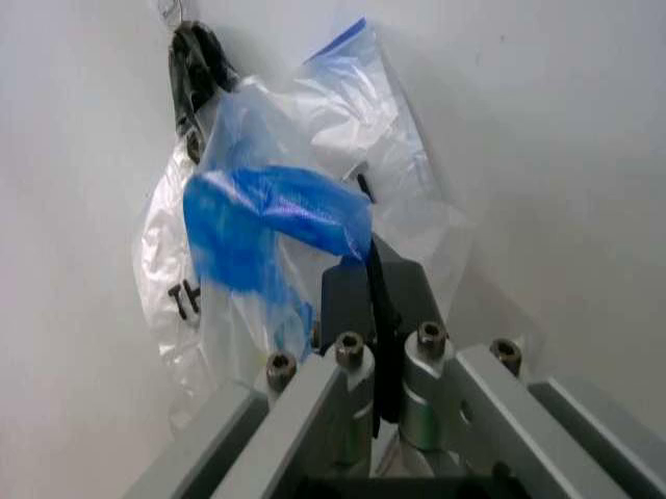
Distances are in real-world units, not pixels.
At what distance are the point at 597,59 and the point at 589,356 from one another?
0.20 m

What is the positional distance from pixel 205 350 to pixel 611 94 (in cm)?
40.5

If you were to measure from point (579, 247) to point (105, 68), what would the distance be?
47.5cm

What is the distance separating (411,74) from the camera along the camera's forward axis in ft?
0.93

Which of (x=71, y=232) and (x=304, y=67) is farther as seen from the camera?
(x=71, y=232)

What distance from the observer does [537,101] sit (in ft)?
0.88

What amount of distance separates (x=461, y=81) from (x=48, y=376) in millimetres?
651

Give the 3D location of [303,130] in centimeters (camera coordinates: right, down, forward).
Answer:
(-2.1, -7.5, 27.7)

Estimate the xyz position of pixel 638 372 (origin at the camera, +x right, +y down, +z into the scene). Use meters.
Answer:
(0.285, 0.084, 0.306)

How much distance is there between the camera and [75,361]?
0.50 metres

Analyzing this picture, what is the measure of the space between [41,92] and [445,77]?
0.43m

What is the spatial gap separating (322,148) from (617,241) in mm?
258

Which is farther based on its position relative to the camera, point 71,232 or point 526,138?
point 71,232

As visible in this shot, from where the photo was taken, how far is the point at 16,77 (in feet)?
1.23

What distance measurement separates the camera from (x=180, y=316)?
0.36 meters

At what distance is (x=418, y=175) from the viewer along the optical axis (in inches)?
9.77

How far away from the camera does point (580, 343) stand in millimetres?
313

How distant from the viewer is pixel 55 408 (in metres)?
0.54

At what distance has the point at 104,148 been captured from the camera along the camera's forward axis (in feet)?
1.23

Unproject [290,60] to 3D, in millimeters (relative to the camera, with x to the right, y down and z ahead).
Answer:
(-34, -129, 303)

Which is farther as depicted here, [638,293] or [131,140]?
[131,140]
